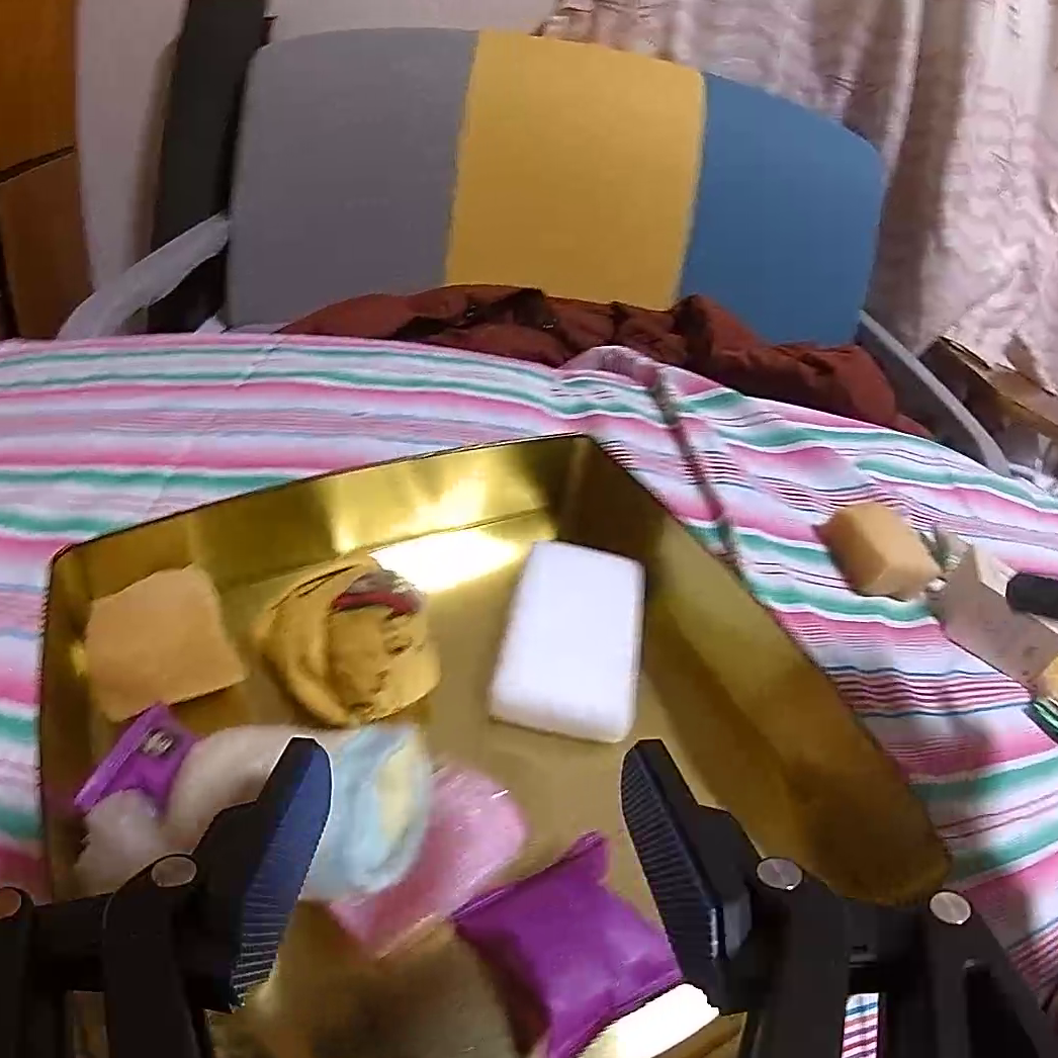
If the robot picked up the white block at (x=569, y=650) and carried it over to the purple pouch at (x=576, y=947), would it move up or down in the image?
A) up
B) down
B) down
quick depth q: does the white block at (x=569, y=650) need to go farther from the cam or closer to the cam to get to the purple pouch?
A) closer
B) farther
A) closer
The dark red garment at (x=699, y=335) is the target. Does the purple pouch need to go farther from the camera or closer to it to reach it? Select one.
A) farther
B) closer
A) farther
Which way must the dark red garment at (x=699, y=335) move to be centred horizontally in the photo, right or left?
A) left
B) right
A) left
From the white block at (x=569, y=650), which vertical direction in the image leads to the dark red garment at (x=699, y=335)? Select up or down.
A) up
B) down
A) up
